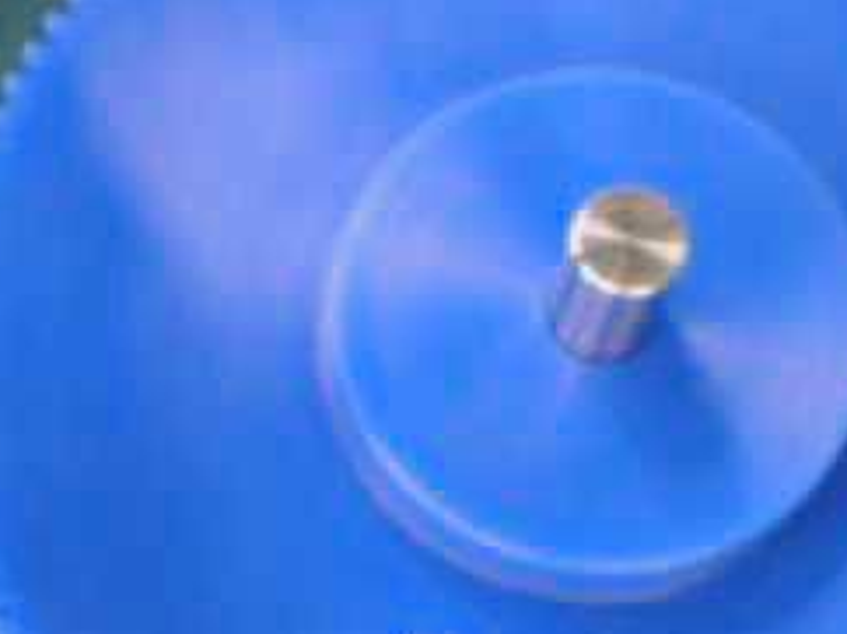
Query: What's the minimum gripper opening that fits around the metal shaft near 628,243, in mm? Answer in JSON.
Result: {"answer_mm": 11}
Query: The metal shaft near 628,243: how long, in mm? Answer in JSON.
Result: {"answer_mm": 20}
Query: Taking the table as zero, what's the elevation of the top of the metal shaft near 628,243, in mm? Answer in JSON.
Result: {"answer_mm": 83}
